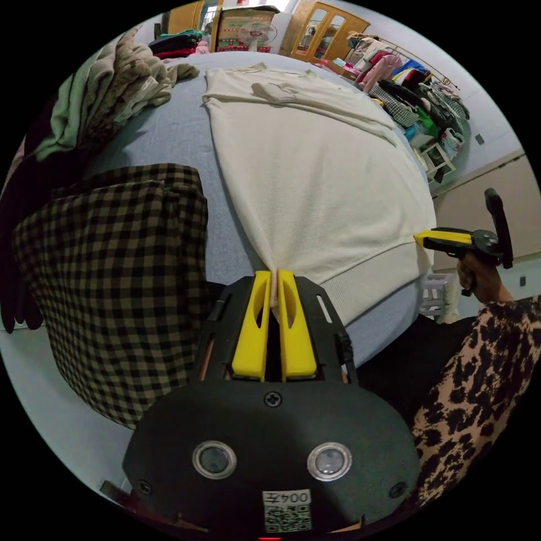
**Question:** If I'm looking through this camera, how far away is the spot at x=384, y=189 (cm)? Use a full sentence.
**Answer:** The distance between the lens and the spot at x=384, y=189 is 25 centimeters.

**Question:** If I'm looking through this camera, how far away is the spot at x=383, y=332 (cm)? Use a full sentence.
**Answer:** The distance between the lens and the spot at x=383, y=332 is 22 centimeters.

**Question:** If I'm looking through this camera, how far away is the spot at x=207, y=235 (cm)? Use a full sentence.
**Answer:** The distance between the lens and the spot at x=207, y=235 is 19 centimeters.

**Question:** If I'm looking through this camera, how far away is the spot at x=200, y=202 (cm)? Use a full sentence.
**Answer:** The distance between the lens and the spot at x=200, y=202 is 16 centimeters.

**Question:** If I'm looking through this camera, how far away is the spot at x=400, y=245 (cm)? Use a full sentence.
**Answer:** The distance between the lens and the spot at x=400, y=245 is 24 centimeters.

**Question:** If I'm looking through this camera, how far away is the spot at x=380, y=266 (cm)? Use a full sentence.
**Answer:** The distance between the lens and the spot at x=380, y=266 is 22 centimeters.

